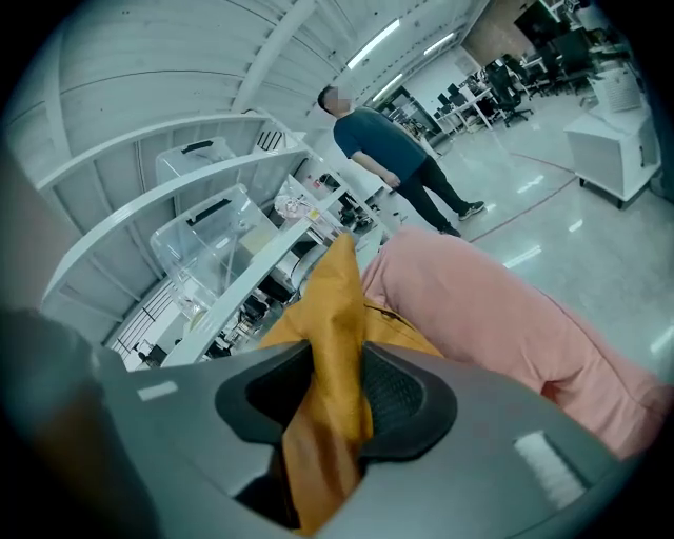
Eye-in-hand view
**Question:** how far away is point [344, 327] from the camera in this shot
No need to be exact. Spell it out.
**Answer:** Eleven centimetres.

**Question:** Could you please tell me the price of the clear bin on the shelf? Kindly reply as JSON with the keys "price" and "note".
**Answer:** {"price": null, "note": "The price can't be told from the photo."}

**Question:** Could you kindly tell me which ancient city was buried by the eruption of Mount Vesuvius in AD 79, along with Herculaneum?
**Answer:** The ancient city of Pompeii was buried by that eruption.

**Question:** Who's farther from the camera here, point [423, 155] or the spot @ [228, 300]?
**Answer:** Point [423, 155].

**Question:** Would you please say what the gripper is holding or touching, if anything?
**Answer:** The gripper is holding a piece of mustard-yellow fabric between its jaws.

**Question:** please estimate depth for point [453, 170]
No need to be exact. Spell it out.
**Answer:** Two hundred eighteen centimetres.

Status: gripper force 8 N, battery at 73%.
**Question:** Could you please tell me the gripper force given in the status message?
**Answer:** The gripper force is given as 8 N.

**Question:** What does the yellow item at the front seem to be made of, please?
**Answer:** Fabric

